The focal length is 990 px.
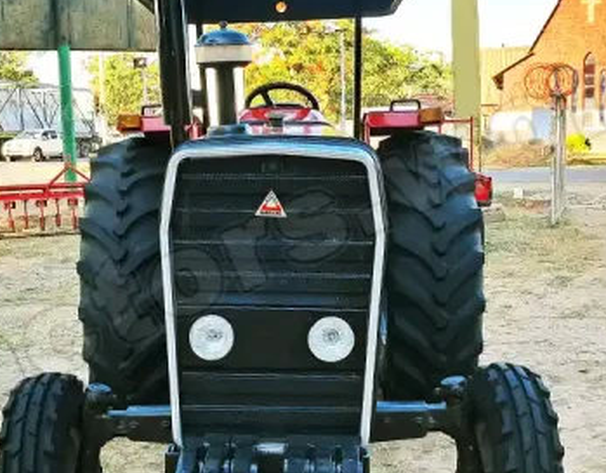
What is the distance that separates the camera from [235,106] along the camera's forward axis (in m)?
4.27

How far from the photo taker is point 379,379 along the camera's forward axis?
3100 millimetres

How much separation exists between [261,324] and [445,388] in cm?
60

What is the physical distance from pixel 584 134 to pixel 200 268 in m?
35.1

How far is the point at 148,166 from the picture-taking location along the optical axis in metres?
3.47

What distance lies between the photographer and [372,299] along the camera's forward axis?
9.72 ft

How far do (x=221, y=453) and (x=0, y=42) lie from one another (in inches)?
561

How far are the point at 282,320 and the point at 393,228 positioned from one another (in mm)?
593

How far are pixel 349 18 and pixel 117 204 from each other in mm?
1955

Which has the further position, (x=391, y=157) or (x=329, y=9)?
(x=329, y=9)

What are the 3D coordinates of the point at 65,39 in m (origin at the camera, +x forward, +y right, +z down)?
(16.09, -3.89, -3.22)

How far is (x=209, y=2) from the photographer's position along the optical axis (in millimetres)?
4560

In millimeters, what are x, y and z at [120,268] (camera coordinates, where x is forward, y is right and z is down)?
(3226, -597, 105)

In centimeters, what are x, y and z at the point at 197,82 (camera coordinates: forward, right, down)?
(447, -48, -69)

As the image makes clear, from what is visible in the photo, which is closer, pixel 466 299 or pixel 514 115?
pixel 466 299

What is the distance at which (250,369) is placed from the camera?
9.92 ft

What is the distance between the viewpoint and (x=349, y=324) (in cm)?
299

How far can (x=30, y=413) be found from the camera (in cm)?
303

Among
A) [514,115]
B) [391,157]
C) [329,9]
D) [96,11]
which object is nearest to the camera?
[391,157]

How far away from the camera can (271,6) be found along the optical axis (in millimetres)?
4632

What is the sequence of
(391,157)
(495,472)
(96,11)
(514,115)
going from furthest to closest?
(514,115)
(96,11)
(391,157)
(495,472)

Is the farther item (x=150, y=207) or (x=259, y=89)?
(x=259, y=89)

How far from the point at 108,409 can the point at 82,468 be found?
22 cm
